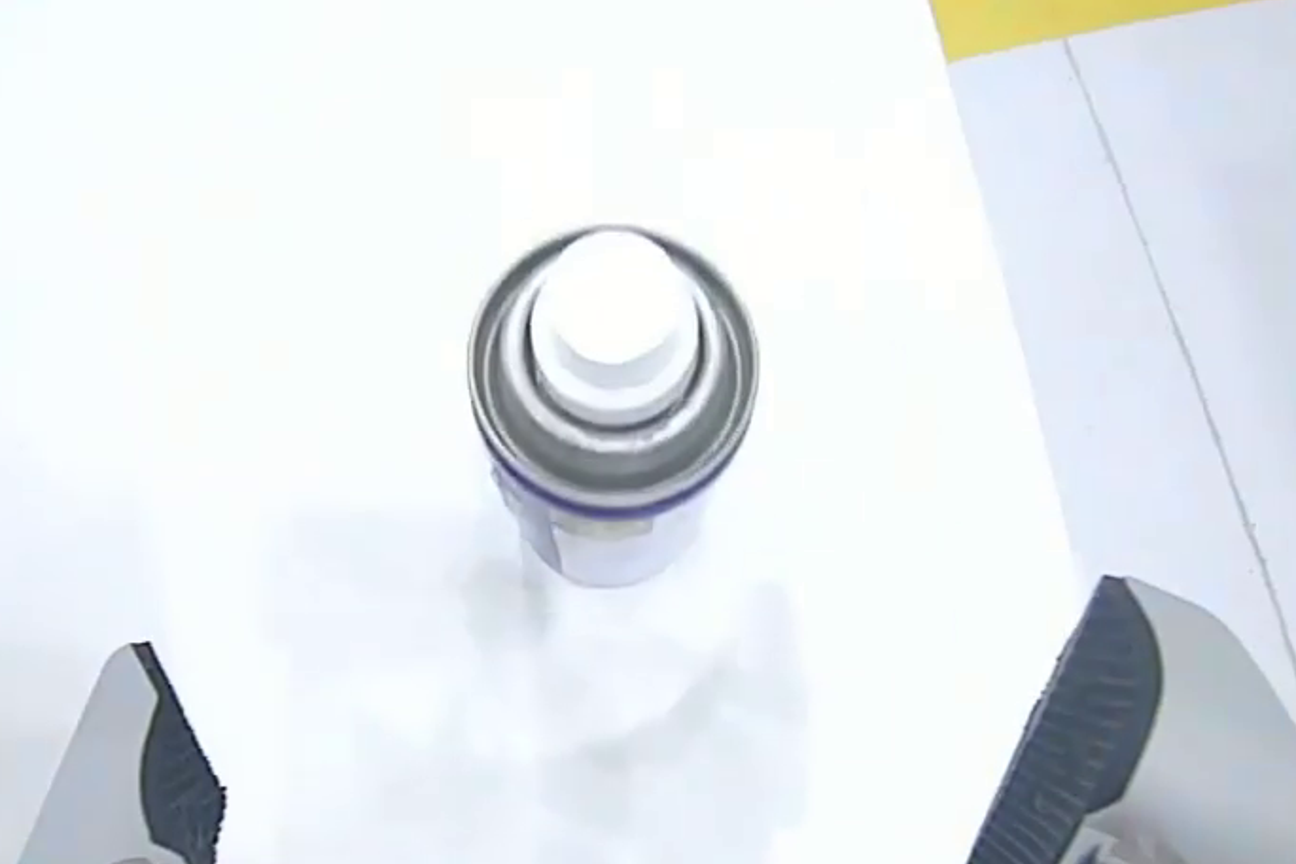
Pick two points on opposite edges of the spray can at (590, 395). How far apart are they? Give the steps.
Real span ≈ 4.4 cm
Edges: (472, 336), (727, 464)
Span in pixels = √((727 − 472)² + (464 − 336)²) = 285 px
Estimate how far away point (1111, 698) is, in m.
0.088
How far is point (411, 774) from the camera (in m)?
0.223
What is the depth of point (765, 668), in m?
0.231
